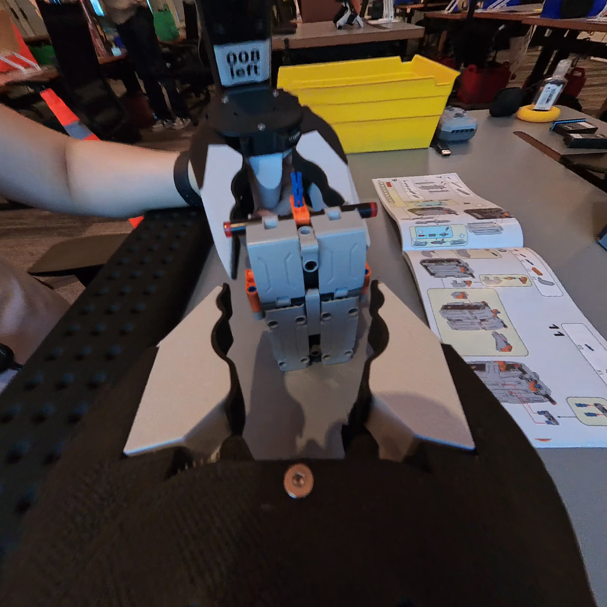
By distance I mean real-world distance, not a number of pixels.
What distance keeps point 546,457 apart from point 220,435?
191mm

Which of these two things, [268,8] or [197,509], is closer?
[197,509]

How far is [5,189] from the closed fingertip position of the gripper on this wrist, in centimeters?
38.2

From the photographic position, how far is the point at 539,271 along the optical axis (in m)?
0.23

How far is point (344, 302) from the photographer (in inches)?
5.44

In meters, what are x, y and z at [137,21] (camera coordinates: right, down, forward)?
(-1.464, -2.491, 2.253)

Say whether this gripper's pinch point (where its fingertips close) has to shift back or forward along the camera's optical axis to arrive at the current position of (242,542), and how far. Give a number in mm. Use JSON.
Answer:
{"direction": "back", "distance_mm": 111}

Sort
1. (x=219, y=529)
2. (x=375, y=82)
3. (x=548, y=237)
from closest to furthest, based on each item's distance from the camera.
(x=219, y=529) < (x=548, y=237) < (x=375, y=82)

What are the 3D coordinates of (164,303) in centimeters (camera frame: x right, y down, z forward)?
(-12.2, 0.0, 22.5)

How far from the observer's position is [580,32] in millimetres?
1754

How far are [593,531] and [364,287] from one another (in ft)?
0.55

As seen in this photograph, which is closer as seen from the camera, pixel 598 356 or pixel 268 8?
pixel 268 8

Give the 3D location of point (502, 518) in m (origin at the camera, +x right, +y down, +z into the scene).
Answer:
(0.038, 0.041, 0.048)

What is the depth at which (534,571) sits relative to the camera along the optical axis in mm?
42

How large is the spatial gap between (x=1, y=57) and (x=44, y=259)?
8.631 ft

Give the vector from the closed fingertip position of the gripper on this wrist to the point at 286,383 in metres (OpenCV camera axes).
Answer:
(-0.011, 0.073, 0.035)

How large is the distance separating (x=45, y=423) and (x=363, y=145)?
0.53 m

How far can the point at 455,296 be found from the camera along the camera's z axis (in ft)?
0.74

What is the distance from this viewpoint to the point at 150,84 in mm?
2643

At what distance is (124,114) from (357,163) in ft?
8.55

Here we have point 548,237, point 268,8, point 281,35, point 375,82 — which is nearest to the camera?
point 268,8

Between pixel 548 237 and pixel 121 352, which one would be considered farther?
pixel 548 237

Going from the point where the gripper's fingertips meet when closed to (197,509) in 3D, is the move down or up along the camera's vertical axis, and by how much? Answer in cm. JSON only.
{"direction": "down", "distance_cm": 5.1}

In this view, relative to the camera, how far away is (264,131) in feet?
0.61

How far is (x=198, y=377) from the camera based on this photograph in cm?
7.7

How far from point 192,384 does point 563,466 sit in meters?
0.21

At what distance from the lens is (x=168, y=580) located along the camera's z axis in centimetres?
3.9
